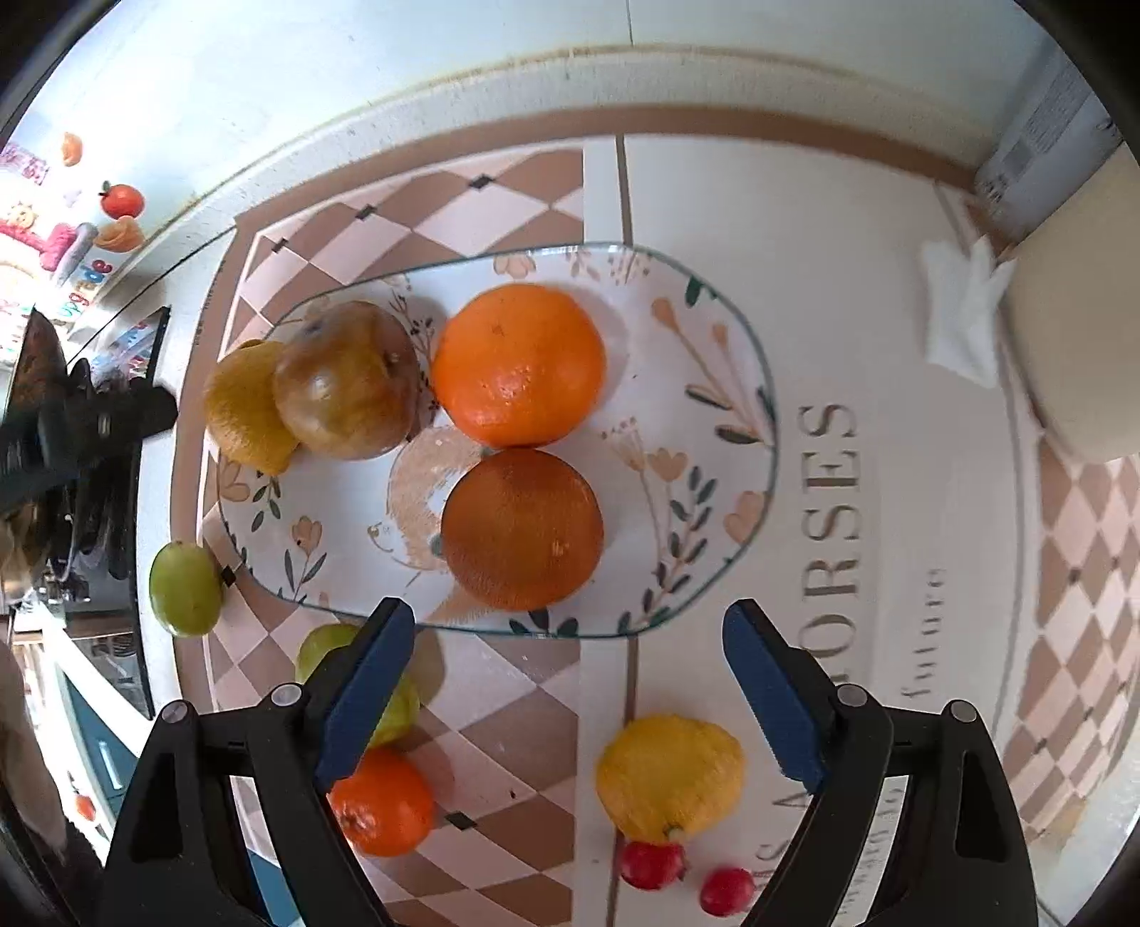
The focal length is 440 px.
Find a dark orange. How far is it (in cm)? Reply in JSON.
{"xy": [520, 529], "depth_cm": 12.8}
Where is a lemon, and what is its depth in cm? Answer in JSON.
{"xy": [670, 778], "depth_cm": 12.0}
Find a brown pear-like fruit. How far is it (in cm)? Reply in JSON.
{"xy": [345, 381], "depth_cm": 14.2}
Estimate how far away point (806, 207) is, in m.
0.179
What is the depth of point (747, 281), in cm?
18.1
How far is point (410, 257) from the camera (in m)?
0.214
